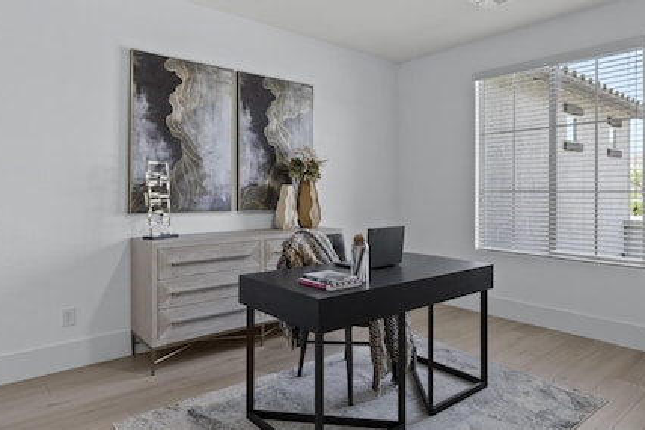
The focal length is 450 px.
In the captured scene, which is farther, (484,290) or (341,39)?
(341,39)

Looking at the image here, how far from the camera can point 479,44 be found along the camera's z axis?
4.35m

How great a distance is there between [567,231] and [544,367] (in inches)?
52.4

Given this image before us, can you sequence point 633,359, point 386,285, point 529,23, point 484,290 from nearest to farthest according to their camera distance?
1. point 386,285
2. point 484,290
3. point 633,359
4. point 529,23

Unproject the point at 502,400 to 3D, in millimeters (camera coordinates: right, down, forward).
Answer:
(1018, 1042, 2547)

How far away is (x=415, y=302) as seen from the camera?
7.17 ft

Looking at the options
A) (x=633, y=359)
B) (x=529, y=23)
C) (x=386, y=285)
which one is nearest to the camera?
(x=386, y=285)

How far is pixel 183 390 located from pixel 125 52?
234cm

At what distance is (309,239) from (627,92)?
277cm

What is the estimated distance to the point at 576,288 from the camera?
372 centimetres

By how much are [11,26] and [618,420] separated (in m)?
4.15

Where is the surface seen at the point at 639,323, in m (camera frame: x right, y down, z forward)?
(2.40, 0.82, 3.36)

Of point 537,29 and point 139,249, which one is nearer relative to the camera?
point 139,249

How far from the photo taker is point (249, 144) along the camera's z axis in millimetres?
3875

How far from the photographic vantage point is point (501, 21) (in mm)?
3848

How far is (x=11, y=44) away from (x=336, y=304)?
262cm

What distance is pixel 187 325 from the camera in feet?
10.3

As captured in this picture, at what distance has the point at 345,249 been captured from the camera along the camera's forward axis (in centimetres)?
345

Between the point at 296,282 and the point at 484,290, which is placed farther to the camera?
the point at 484,290

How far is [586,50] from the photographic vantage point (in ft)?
11.7

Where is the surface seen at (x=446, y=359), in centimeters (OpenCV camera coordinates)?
(87, 100, 315)

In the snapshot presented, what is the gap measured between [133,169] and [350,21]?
7.18 ft

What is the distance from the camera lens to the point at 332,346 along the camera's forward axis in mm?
3489
